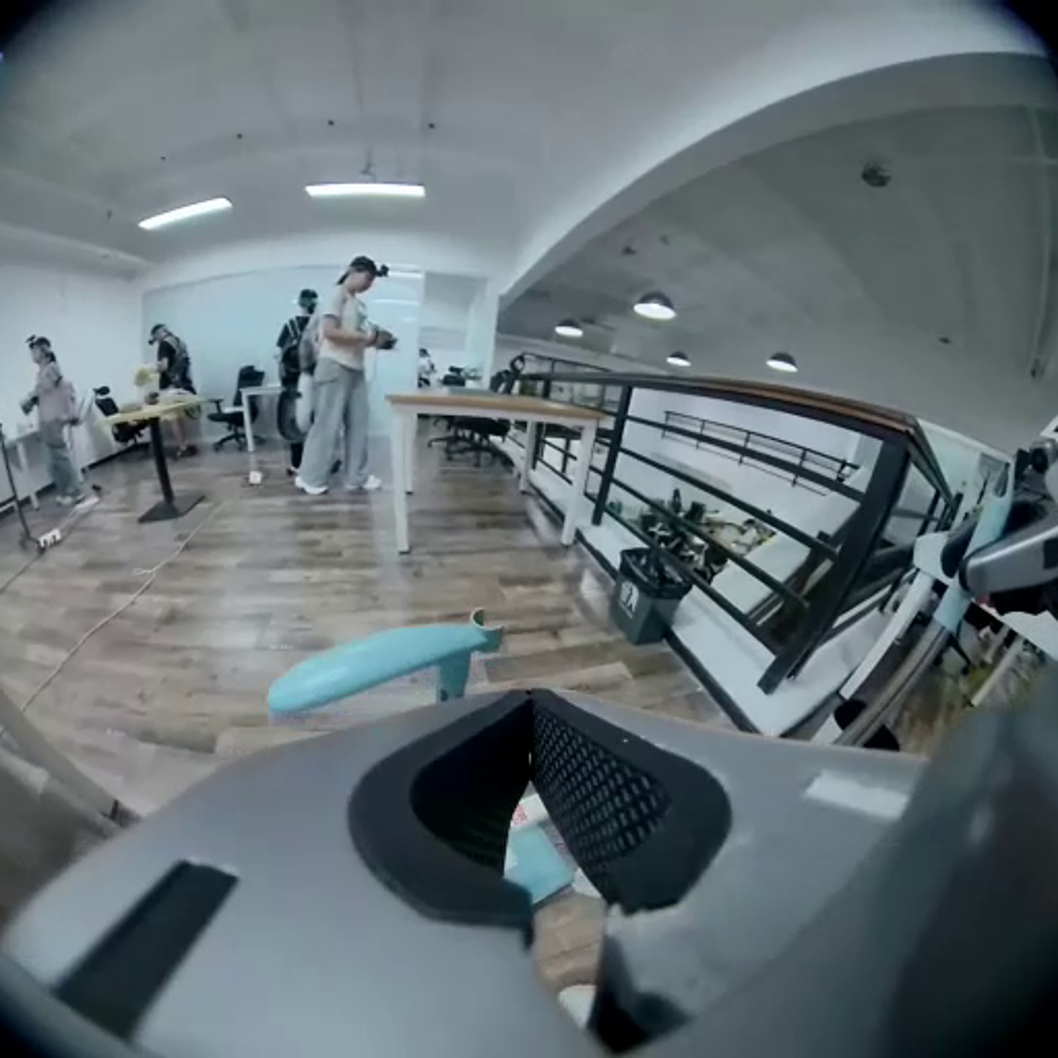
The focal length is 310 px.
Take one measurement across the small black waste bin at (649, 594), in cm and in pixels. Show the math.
Real size ≈ 31.4 cm
Opposite edges: (622, 630), (660, 561)
Size in the image = √((660 - 622)² + (630 - 561)²) = 79 px
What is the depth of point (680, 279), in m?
4.023
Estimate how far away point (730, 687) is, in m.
0.891
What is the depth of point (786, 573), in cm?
332.1
